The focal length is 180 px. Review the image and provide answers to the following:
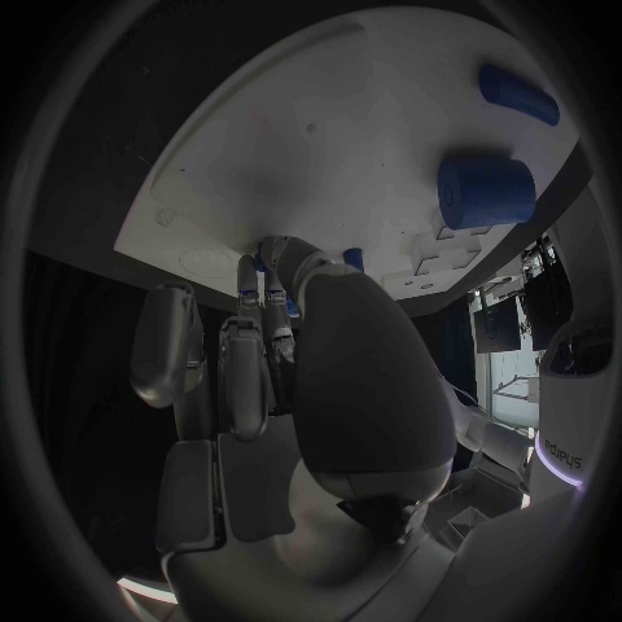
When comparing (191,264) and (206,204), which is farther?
(191,264)

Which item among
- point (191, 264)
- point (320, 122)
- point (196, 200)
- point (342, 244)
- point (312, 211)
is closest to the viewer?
point (320, 122)

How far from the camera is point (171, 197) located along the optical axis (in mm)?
66

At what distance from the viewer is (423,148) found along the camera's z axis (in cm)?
6.6

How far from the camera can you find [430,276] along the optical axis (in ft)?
0.721

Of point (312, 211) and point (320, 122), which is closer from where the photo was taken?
point (320, 122)

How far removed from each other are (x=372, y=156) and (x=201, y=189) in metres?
0.081

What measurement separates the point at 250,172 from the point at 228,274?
0.140 meters

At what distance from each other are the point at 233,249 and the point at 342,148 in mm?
96

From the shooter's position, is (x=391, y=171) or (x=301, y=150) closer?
(x=301, y=150)

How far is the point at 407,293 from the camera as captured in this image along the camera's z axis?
31.2 centimetres

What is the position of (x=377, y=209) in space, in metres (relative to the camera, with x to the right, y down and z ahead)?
(0.042, -0.048, 0.095)

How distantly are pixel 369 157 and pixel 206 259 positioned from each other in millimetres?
157

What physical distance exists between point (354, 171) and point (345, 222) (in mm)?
35

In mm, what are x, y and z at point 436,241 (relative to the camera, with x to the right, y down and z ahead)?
(111, -46, 124)

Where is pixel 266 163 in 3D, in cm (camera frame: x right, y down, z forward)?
(-1.8, -5.0, 6.4)

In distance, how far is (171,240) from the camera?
11.7cm

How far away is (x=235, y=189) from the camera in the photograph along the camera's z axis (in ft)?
0.242

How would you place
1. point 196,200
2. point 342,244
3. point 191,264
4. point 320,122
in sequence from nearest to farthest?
point 320,122 < point 196,200 < point 342,244 < point 191,264

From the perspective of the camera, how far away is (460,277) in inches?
9.91

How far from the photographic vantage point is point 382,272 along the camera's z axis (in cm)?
21.9

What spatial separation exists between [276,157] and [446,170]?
0.089m

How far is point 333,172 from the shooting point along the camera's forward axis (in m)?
0.072
